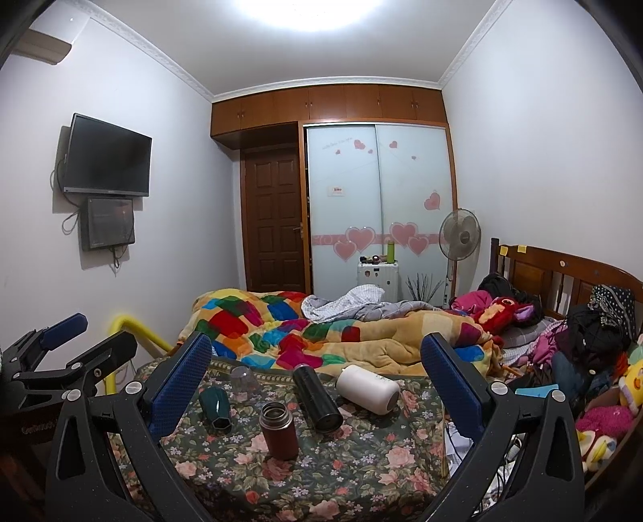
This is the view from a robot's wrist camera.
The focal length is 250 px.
How far does the camera sit from the spot at pixel (466, 202)? approx. 1.96 meters
The spot at pixel (482, 209) and the spot at pixel (341, 234): which of them is farther from the lens? the spot at pixel (341, 234)
what's the real distance the spot at pixel (466, 202) to the spot at pixel (143, 131) approx. 2.76 meters
Give me the depth of the spot at pixel (143, 131). approx. 1.29 meters
